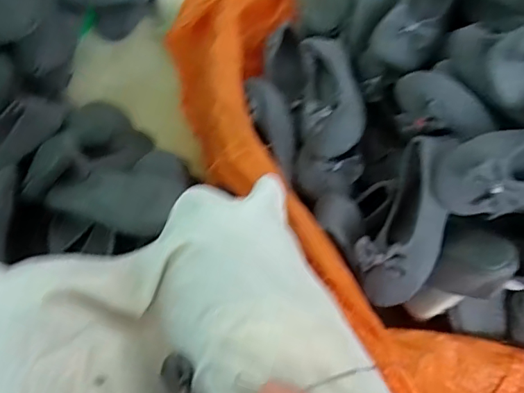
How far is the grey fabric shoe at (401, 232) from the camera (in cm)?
63.0
